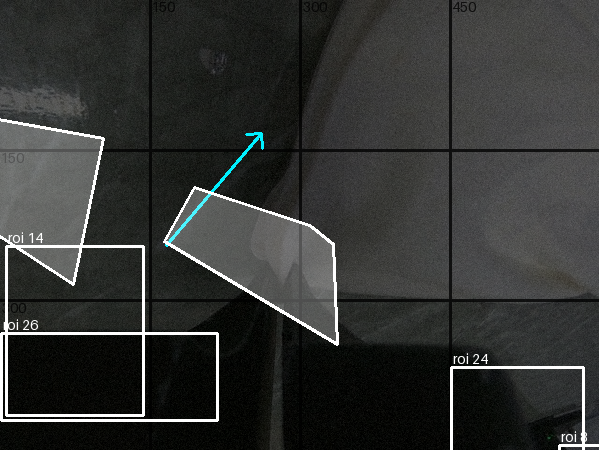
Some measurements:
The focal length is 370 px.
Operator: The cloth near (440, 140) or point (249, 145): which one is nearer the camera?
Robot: point (249, 145)
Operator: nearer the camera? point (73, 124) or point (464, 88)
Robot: point (73, 124)
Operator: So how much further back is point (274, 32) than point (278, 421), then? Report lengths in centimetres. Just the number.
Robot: 3.1
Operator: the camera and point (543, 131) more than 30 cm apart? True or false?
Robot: false
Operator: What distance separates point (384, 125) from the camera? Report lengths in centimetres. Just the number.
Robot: 12.7
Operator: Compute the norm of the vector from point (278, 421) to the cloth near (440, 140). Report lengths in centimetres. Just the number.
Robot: 11.4
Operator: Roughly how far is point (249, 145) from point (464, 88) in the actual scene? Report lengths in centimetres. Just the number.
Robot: 7.7
